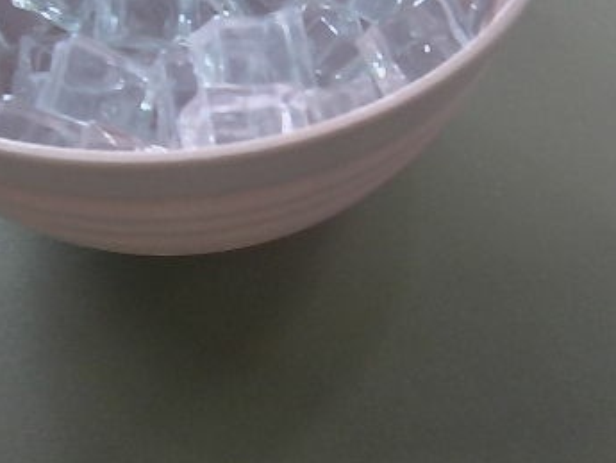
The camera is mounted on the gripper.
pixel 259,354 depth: 9.2 inches
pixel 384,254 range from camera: 10.0 inches
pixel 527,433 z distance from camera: 9.0 inches
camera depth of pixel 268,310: 9.5 inches
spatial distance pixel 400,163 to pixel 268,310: 2.5 inches
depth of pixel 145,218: 6.7 inches
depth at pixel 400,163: 8.0 inches
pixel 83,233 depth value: 7.2 inches
